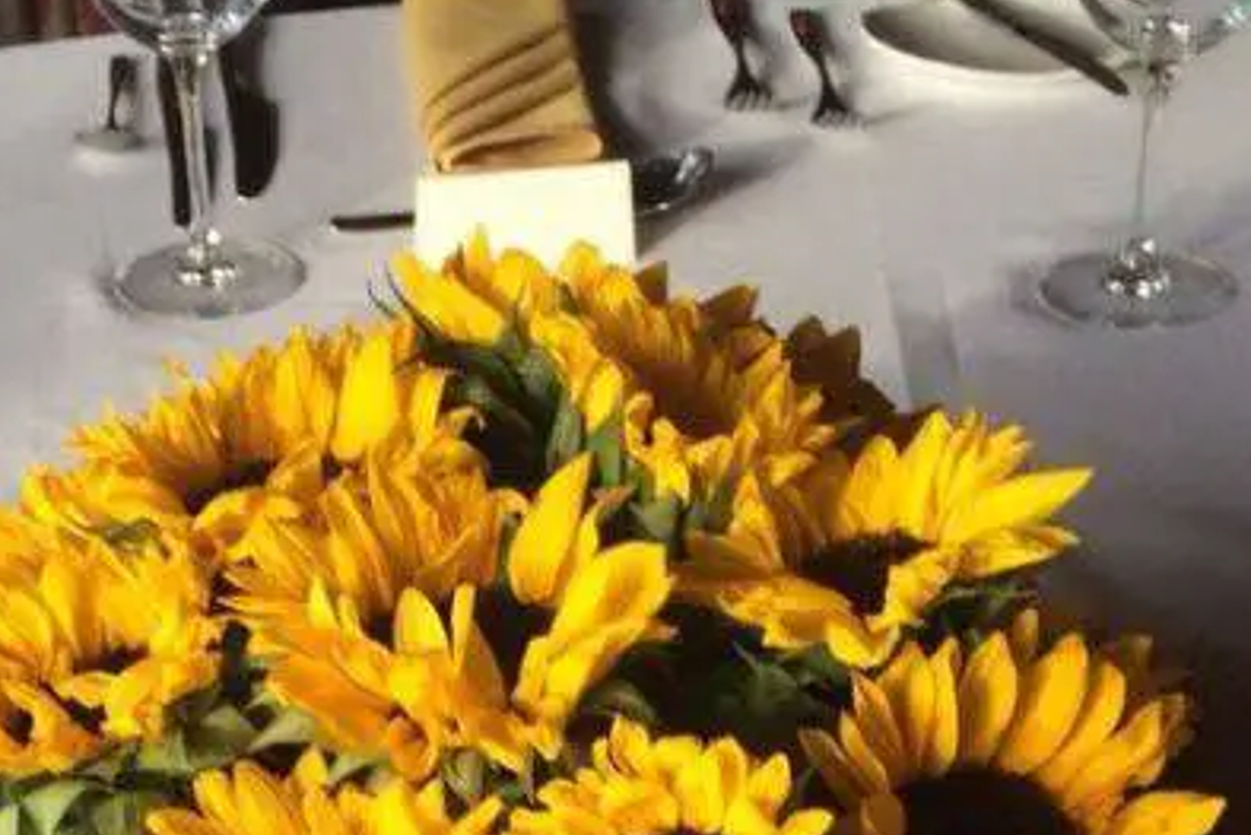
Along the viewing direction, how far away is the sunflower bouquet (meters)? 1.28
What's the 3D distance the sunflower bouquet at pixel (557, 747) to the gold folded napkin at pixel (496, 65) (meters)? 0.78
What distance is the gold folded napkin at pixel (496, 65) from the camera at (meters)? 2.00
